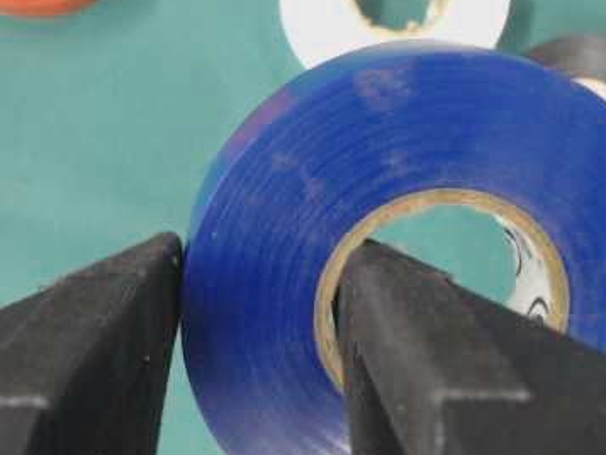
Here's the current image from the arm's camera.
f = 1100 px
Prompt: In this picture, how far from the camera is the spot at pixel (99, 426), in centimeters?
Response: ~10.9cm

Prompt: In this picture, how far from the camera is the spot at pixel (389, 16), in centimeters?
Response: ~37.0cm

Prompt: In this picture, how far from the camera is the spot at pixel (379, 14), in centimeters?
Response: ~37.0cm

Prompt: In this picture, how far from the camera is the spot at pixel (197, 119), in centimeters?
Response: ~37.0cm

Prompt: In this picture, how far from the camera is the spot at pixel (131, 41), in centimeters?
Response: ~36.7cm

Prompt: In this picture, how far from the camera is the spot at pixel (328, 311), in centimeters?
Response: ~14.7cm

